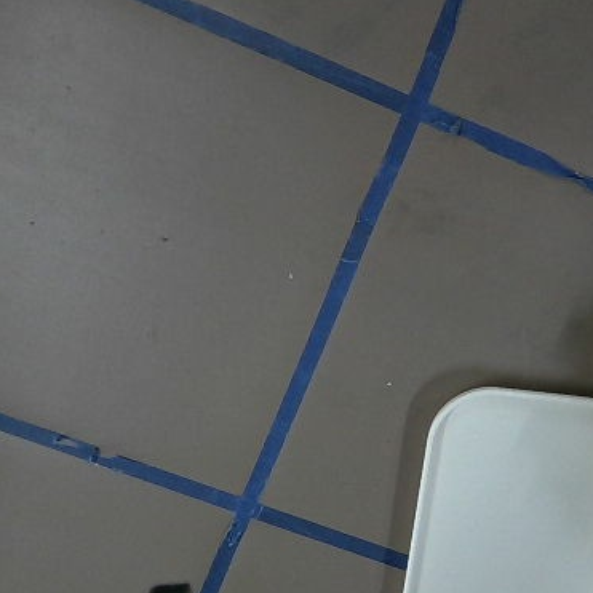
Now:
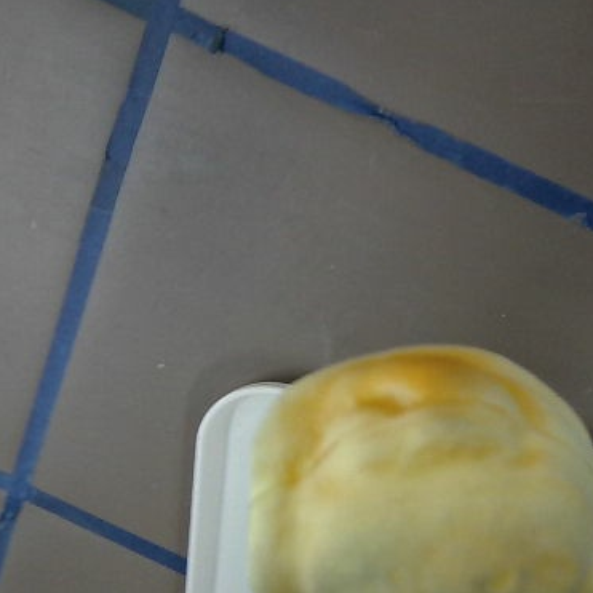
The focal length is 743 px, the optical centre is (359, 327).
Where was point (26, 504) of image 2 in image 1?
[252, 521]
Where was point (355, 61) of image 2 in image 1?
[558, 139]
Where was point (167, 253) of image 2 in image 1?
[401, 291]
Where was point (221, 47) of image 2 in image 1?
[458, 132]
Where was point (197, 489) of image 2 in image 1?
[422, 485]
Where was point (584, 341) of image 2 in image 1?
out of view
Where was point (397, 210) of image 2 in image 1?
[584, 246]
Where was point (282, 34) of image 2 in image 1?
[504, 121]
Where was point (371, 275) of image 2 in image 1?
[563, 297]
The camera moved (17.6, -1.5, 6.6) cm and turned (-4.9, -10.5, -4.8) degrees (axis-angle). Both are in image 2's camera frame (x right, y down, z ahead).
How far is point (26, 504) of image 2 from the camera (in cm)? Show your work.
Same point in image 1: (252, 521)
Lens distortion: small
Without the rotation = (252, 521) rotated by (4.9, 10.5, 4.8) degrees = (377, 449)
Disparity in x = 377 - 26 = 351 px
Pixels from centre = 377 - 359 = 18 px
Depth = (focal length * move right - pixels from centre * move ahead) / disparity = (743 * 17.6 - 18 * 6.6) / 351 = (13076.8 - 118.8) / 351 = 12958 / 351 = 36.9 cm
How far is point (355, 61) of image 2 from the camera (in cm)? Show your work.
Same point in image 1: (558, 139)
Lens distortion: small
Without the rotation = (558, 139) rotated by (4.9, 10.5, 4.8) degrees = (741, 78)
Disparity in x = 741 - 355 = 386 px
Pixels from centre = 741 - 359 = 382 px
Depth = (focal length * move right - pixels from centre * move ahead) / disparity = (743 * 17.6 - 382 * 6.6) / 386 = (13076.8 - 2521.2) / 386 = 10555.6 / 386 = 27.3 cm
